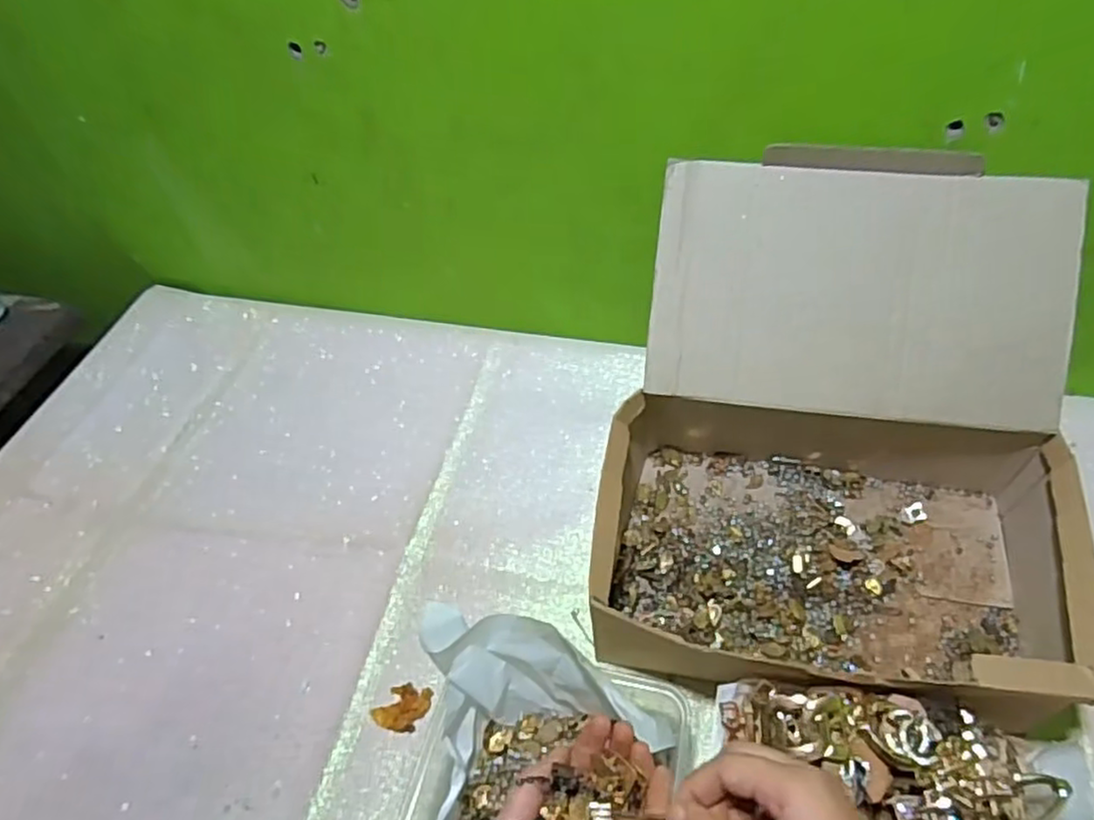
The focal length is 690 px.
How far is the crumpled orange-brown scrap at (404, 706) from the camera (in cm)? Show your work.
Endpoints: (427, 687), (393, 732)
True size ≈ 4.2 cm
Size in the image = √((427 - 393)² + (732 - 687)²) = 56 px
Depth = focal length · true size / size in the image = 690 · 4.2 / 56 = 51.8 cm
